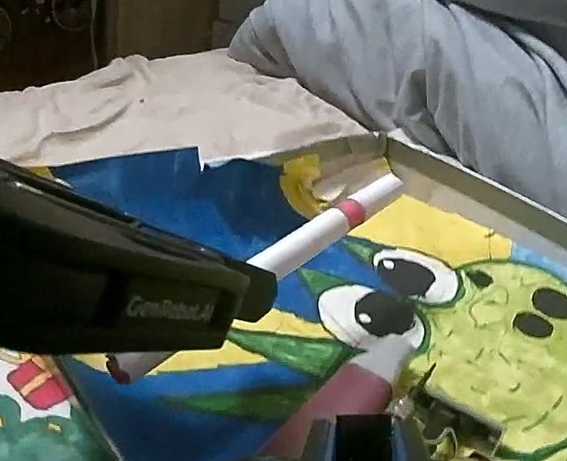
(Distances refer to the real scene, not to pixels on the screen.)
Q1. The spot at (138, 432) from the spot at (242, 430), distance?
A1. 4.2 cm

Q2. Give an estimate of the distance between the spot at (26, 283) and the spot at (424, 133).
A2. 32.3 cm

Q3. Could you estimate how far the spot at (138, 432) is from the camera?
A3. 22.9 cm

Q4. Checking: how far is the spot at (264, 220) from the spot at (238, 242)?
A4. 2.4 cm

Q5. How far off is the spot at (424, 133) from whoever took this picture?
A5. 39.5 cm

Q6. what is distance of the spot at (452, 117) to the camera
A6. 37.2 cm

